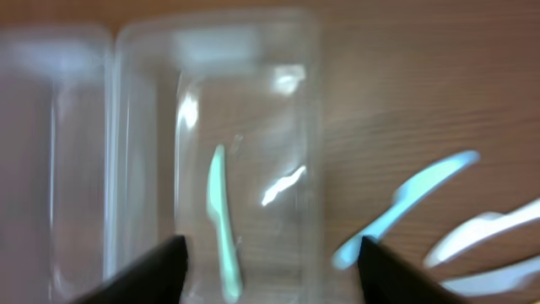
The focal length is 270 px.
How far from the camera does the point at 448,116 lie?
0.307 metres

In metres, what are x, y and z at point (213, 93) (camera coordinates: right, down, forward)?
(-0.072, -0.076, 0.360)

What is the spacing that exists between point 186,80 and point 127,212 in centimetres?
18.5

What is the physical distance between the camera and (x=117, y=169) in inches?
10.55

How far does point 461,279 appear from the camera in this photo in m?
0.292

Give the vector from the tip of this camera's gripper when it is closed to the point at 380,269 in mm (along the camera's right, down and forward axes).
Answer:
(29, -4, -25)

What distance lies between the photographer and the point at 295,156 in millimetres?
336

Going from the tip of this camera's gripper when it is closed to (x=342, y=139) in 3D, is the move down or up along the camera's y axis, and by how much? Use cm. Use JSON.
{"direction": "up", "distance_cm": 4.8}

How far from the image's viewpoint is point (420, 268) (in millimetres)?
301

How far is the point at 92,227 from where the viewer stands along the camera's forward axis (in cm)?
38.1

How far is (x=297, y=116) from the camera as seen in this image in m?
0.339

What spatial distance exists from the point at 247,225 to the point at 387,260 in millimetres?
273

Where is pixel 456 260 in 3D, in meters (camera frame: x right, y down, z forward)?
(0.206, 0.119, 0.295)

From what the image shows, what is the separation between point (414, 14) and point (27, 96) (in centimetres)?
56.1

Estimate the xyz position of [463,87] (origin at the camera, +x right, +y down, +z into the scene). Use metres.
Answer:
(0.221, -0.072, 0.306)

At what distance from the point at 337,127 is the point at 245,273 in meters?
0.210

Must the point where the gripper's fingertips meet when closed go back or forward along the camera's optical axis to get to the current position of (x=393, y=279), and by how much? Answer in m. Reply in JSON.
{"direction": "back", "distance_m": 0.031}

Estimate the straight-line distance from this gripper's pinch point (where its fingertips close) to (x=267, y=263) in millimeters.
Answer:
257

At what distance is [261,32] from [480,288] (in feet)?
1.268

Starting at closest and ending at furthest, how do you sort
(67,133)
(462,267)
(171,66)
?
(462,267) < (171,66) < (67,133)

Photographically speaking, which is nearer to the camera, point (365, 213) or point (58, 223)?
point (365, 213)

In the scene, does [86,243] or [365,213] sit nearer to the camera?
[365,213]

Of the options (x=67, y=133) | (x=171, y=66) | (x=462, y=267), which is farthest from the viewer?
(x=67, y=133)

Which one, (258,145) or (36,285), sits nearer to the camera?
(258,145)

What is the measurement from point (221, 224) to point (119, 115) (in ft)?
0.567

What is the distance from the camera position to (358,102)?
0.327 meters

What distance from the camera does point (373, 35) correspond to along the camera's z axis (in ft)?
1.081
